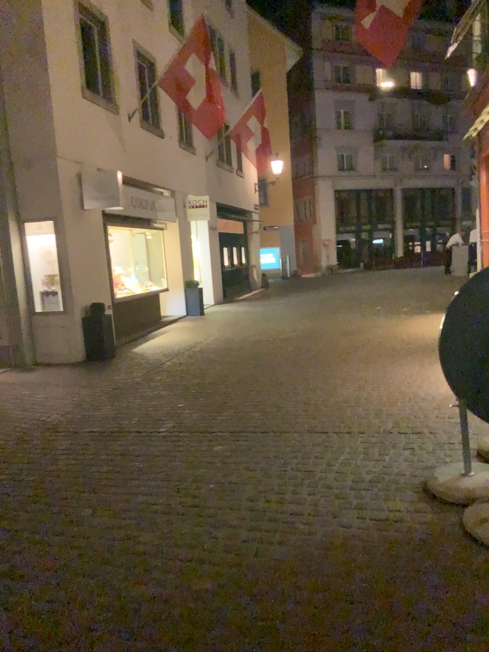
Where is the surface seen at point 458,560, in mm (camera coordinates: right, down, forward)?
(978, 1098, 2457)

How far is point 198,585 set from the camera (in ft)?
8.25

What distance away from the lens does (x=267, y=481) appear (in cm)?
357

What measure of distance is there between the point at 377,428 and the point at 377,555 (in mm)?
1755

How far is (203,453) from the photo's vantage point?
167 inches

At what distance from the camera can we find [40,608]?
250cm

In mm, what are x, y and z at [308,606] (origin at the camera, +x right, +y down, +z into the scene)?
(273, 1211, 2277)

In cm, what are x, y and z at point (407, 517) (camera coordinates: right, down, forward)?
(87, 105, 287)

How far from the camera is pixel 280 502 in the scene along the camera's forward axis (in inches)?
128

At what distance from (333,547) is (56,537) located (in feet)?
5.33

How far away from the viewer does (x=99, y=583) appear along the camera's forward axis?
264 centimetres

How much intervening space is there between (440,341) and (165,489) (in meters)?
2.02

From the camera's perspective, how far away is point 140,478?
3867 mm

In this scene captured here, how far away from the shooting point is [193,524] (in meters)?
3.10

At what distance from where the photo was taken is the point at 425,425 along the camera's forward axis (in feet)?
13.5
